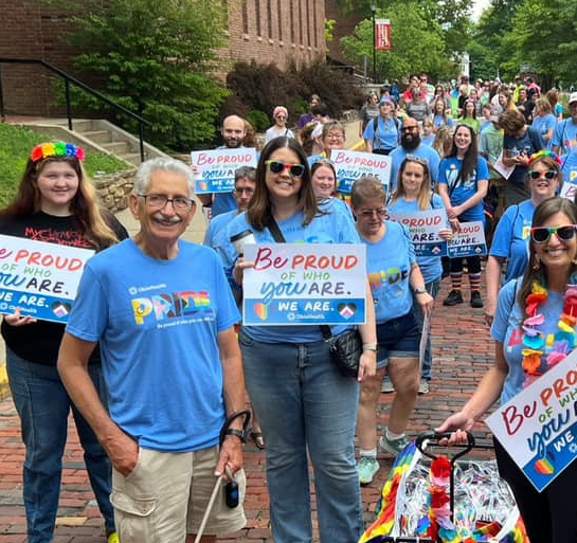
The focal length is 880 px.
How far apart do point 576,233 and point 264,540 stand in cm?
256

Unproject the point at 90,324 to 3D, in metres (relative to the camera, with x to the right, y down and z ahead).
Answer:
(-0.71, 0.19, 3.22)

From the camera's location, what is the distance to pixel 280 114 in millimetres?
11599

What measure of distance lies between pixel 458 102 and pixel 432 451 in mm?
33074

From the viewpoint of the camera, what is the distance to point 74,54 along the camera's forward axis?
66.4 ft

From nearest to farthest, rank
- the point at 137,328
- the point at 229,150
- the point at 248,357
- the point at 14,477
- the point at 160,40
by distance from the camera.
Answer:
the point at 137,328 < the point at 248,357 < the point at 14,477 < the point at 229,150 < the point at 160,40

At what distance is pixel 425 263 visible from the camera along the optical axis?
681 centimetres

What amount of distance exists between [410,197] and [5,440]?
3.60 m

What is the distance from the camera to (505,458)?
140 inches

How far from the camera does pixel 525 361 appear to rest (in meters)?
3.50

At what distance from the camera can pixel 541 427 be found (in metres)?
3.35

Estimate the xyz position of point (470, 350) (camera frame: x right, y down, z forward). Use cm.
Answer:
(172, 75, 829)

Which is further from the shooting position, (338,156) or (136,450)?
(338,156)

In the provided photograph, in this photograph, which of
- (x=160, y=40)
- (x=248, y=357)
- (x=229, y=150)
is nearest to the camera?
(x=248, y=357)

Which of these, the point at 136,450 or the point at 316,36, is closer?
the point at 136,450

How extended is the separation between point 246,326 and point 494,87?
43.6 meters

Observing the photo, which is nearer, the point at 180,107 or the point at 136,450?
the point at 136,450

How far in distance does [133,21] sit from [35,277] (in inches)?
611

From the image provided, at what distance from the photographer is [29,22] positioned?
20.4 meters

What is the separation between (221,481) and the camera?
342cm

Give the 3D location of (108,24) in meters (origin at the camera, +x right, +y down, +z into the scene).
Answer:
(-3.79, -5.21, 18.87)

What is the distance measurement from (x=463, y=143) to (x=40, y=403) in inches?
230

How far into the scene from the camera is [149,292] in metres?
3.23
